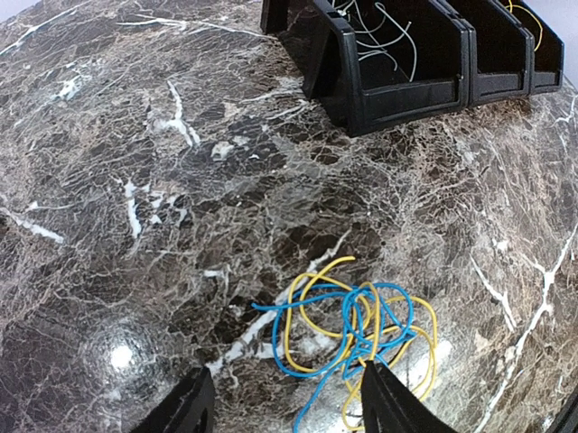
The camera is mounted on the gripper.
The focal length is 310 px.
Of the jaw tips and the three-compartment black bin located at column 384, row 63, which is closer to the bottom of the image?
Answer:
The jaw tips are closer to the bottom edge than the three-compartment black bin located at column 384, row 63.
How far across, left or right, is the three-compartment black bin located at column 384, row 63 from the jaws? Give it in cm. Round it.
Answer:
Just about 9 cm to the right.
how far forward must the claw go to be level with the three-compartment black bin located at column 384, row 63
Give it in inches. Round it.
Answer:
That'd be 9 in.
